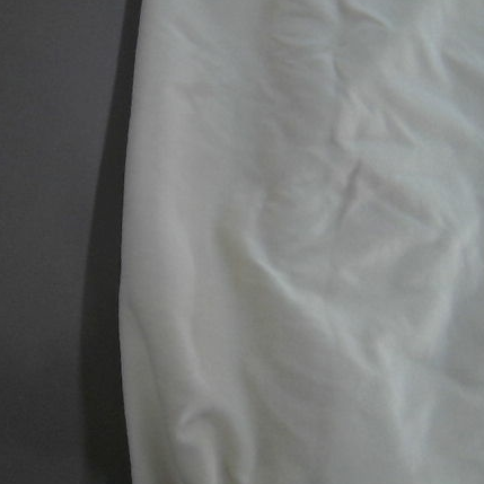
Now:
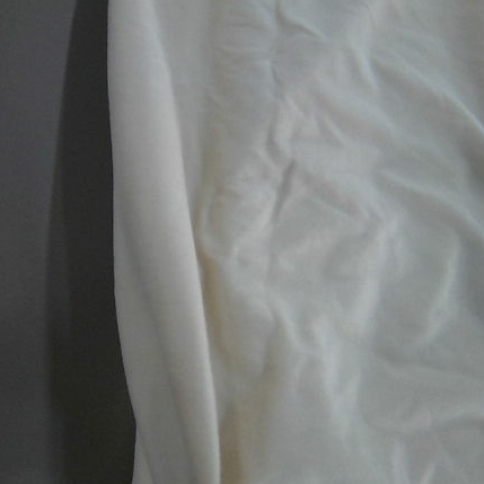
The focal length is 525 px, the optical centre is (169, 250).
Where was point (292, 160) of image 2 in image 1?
[358, 161]
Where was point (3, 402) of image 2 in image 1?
[42, 424]
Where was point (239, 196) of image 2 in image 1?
[298, 201]
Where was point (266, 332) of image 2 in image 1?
[327, 350]
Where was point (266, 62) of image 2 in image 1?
[327, 54]
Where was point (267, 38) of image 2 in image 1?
[328, 28]
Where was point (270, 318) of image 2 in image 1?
[331, 335]
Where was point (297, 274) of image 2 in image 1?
[361, 287]
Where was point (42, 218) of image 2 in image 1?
[84, 224]
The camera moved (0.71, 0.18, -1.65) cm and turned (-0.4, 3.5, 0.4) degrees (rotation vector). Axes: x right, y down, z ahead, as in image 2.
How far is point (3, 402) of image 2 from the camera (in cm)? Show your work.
Same point in image 1: (42, 424)
Lens distortion: small
Corrected for the turn = (42, 424) rotated by (0.4, -3.5, -0.4) degrees = (9, 424)
Parallax in y = 424 − 402 = 22 px
Pixels from centre = 424 − 250 = 174 px
Depth = (focal length × move down − pixels from centre × move ahead) / parallax = (525 × 0.18 − 174 × (-1.65)) / 22 = (94.5 − (-287.1)) / 22 = 381.6 / 22 = 17.3 cm
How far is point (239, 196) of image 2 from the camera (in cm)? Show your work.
Same point in image 1: (298, 201)
Lens distortion: small
Corrected for the turn = (298, 201) rotated by (0.4, -3.5, -0.4) degrees = (264, 197)
Parallax in x = 264 − 239 = 25 px
Pixels from centre = 264 − 169 = 95 px
Depth = (focal length × move right − pixels from centre × move ahead) / parallax = (525 × 0.71 − 95 × (-1.65)) / 25 = (372.75 − (-156.75)) / 25 = 529.5 / 25 = 21.2 cm
